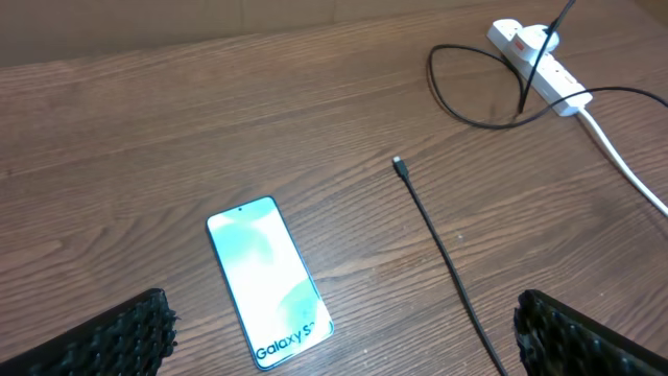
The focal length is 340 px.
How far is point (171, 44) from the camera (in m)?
0.480
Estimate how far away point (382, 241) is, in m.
0.378
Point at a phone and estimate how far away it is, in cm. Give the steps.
Pixel: (269, 281)
Edges: (241, 205), (298, 353)
Size in the image = √((298 - 241)² + (353 - 205)²) = 159 px
Real size ≈ 15.7 cm
Distance = focal length · real size / size in the image = 340 · 15.7 / 159 = 33.6 cm
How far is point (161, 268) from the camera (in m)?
0.327
